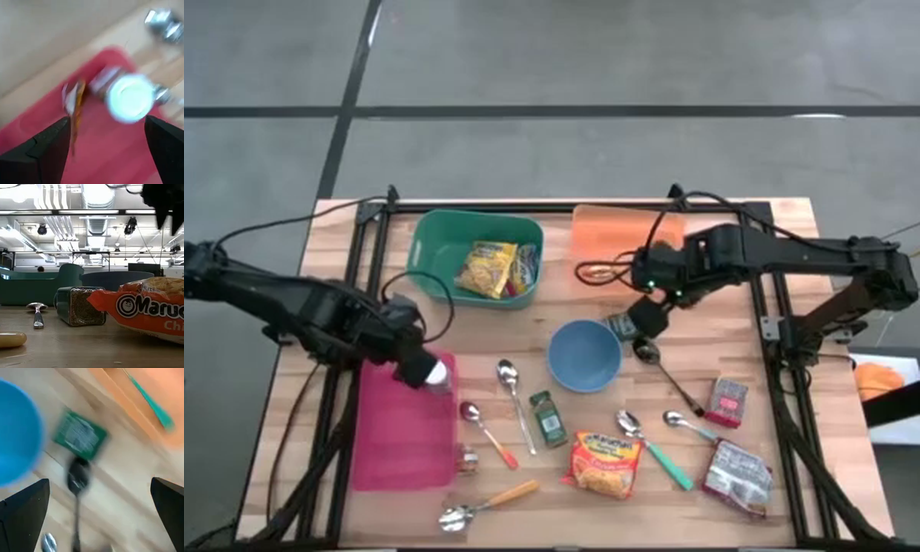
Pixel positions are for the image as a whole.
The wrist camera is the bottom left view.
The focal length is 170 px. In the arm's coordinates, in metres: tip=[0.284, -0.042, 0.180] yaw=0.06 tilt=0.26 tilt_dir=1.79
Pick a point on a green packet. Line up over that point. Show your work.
Green packet: at (79, 435)
Going straight down, the gripper lands at: (99, 458)
Gap right in the image ≈ -0.032 m
Gap up in the image ≈ 0.039 m
Image right, in the arm's axes = (cos(yaw), sin(yaw)) = (cos(0.06), sin(0.06)) = (0.998, 0.060)
Image up, in the arm's axes = (-sin(yaw), cos(yaw)) = (-0.060, 0.998)
Move = gap right × image right + gap up × image up = -0.032 × (0.998, 0.060) + 0.039 × (-0.060, 0.998) = (-0.034, 0.037) m
Goal = tip + move = (0.284, -0.042) + (-0.034, 0.037) = (0.250, -0.005) m
Distance to move = √((-0.034)² + 0.037²) = 0.050 m
Already lined up (within 0.02 m)? 0.050 ≥ 0.02, so no
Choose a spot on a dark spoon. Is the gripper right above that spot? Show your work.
Dark spoon: at (76, 478)
Going straight down, the gripper lands at: (99, 458)
Gap right in the image ≈ -0.039 m
Gap up in the image ≈ -0.035 m
Image right, in the arm's axes = (cos(yaw), sin(yaw)) = (cos(0.06), sin(0.06)) = (0.998, 0.060)
Image up, in the arm's axes = (-sin(yaw), cos(yaw)) = (-0.060, 0.998)
Move = gap right × image right + gap up × image up = -0.039 × (0.998, 0.060) + (-0.035) × (-0.060, 0.998) = (-0.037, -0.037) m
Goal = tip + move = (0.284, -0.042) + (-0.037, -0.037) = (0.247, -0.079) m
Distance to move = √((-0.037)² + (-0.037)²) = 0.052 m
Lined up (within 0.02 m)? 0.052 ≥ 0.02, so no
